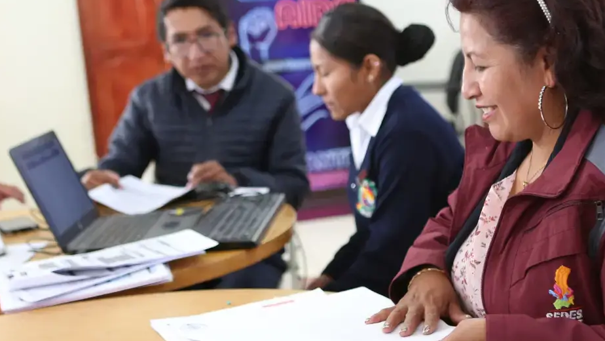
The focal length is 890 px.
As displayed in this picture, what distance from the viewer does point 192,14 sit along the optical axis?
280 centimetres

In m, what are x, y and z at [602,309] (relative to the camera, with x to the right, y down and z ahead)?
(0.39, 0.18, 1.16)

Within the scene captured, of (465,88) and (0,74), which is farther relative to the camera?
(0,74)

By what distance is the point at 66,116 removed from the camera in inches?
217

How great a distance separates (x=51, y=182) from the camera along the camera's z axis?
2.06 metres

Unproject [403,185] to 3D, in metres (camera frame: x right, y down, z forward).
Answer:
(0.23, 0.03, 2.00)

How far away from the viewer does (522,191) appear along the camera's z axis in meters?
1.23

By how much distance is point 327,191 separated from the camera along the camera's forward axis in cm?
535

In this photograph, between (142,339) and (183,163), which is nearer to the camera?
(142,339)

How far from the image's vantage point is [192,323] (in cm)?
135

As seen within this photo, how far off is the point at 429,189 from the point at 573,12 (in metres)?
0.85

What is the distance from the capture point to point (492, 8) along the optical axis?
4.15 feet

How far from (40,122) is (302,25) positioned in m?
1.72

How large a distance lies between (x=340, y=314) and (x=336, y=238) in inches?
141

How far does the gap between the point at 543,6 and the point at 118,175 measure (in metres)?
1.75

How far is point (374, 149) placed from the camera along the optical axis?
2080mm

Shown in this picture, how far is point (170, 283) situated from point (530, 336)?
82 centimetres

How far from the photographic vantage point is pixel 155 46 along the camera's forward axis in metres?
5.83

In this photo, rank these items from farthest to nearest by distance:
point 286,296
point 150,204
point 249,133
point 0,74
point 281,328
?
point 0,74
point 249,133
point 150,204
point 286,296
point 281,328

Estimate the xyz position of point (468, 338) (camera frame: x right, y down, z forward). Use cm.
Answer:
(20, 20, 109)

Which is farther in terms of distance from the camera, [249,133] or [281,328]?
[249,133]

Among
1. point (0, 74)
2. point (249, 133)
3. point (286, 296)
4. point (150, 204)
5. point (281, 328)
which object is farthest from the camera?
point (0, 74)

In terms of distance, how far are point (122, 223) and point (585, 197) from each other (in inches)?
50.7
